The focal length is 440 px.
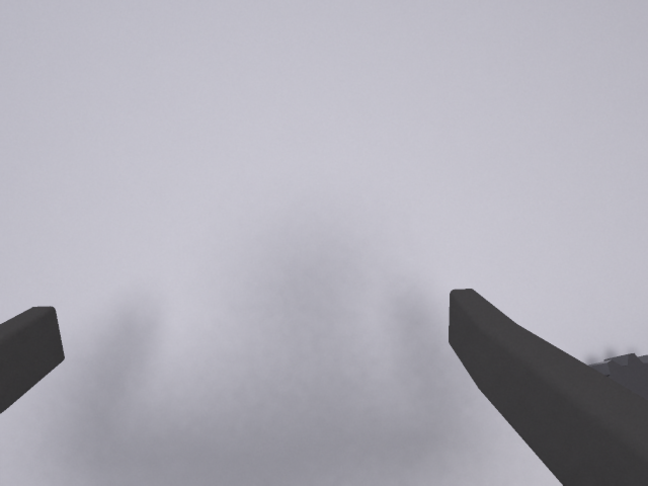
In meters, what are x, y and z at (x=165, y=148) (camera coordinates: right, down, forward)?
(-0.092, -0.055, 0.257)

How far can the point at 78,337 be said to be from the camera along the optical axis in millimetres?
220

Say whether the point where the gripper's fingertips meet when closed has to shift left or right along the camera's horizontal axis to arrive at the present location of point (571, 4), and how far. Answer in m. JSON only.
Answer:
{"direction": "right", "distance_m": 0.174}

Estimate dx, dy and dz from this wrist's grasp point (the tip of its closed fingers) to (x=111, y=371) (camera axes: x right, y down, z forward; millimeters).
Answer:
(-83, 39, 92)

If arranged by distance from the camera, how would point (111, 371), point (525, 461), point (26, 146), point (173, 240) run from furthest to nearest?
point (26, 146), point (173, 240), point (111, 371), point (525, 461)

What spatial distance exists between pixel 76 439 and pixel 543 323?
0.729ft

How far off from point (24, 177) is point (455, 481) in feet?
0.905

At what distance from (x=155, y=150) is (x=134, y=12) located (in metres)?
0.114

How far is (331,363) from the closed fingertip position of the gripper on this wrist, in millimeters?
95

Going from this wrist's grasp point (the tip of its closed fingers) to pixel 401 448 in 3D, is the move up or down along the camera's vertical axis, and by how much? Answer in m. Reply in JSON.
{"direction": "down", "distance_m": 0.066}

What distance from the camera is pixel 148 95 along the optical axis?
272 mm

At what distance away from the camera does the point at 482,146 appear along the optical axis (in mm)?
245

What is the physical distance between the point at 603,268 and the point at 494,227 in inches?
2.13

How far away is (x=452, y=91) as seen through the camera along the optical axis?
0.850 feet

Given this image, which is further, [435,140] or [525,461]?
[435,140]

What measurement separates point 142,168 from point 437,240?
16.9 centimetres

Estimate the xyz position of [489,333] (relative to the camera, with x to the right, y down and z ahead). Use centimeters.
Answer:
(3.5, 1.9, 9.4)

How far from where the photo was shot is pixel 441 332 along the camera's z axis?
209mm

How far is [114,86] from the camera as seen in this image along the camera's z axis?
0.277 m

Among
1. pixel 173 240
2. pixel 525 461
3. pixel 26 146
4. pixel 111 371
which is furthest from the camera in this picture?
pixel 26 146

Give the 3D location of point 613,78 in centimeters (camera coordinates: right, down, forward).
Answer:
(16.7, -9.5, 25.5)

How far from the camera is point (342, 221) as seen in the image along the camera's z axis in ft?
0.766

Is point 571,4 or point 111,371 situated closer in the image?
point 111,371

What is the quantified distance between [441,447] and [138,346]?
0.149m

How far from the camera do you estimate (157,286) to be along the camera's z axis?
0.227 meters

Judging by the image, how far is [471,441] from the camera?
192 millimetres
